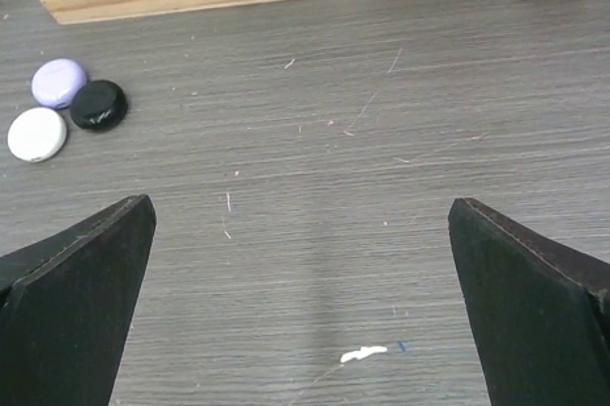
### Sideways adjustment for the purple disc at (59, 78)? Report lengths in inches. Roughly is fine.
left by 9

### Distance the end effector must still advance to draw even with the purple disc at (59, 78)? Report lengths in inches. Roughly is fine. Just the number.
10

